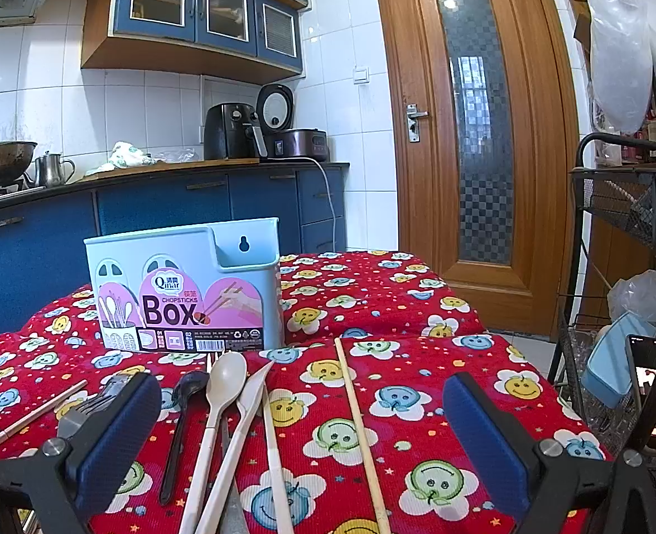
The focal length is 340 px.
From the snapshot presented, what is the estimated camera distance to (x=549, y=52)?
1.027 metres

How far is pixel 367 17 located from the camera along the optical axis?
1398 mm

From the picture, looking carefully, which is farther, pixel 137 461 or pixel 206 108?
pixel 206 108

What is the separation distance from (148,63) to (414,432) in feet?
5.142

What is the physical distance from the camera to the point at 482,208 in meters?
1.400

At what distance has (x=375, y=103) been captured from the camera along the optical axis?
1.532 metres

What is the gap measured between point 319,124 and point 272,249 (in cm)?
157.4

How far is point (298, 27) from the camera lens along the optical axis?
1577 millimetres

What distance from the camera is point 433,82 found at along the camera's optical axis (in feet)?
4.394

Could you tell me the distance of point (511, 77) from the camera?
1162 mm

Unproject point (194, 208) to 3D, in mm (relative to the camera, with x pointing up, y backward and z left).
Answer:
(182, -975, 404)

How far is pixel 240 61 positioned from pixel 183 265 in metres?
1.473

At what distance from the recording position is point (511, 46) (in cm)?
110.9

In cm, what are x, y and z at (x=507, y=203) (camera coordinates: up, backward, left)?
(27.8, -133.6, -78.8)

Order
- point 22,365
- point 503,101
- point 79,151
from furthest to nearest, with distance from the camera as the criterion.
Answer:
1. point 503,101
2. point 79,151
3. point 22,365

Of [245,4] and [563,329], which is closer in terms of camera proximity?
[563,329]

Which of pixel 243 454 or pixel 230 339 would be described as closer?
pixel 243 454

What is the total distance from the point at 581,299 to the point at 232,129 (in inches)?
63.67

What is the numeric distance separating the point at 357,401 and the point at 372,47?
5.643ft

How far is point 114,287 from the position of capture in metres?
0.269

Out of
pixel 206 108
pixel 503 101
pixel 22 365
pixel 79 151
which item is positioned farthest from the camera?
pixel 206 108

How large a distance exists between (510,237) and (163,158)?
158.5cm

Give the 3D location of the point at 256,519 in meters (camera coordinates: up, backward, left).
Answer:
(-0.110, -0.117, 0.029)
